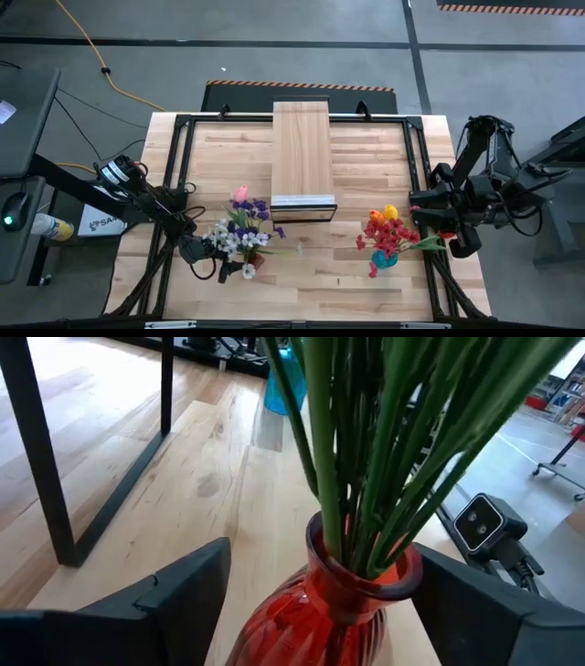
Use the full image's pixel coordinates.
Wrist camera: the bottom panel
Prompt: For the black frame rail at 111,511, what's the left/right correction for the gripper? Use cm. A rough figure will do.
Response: left by 14 centimetres

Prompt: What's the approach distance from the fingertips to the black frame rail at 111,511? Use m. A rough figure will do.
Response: 0.10 metres

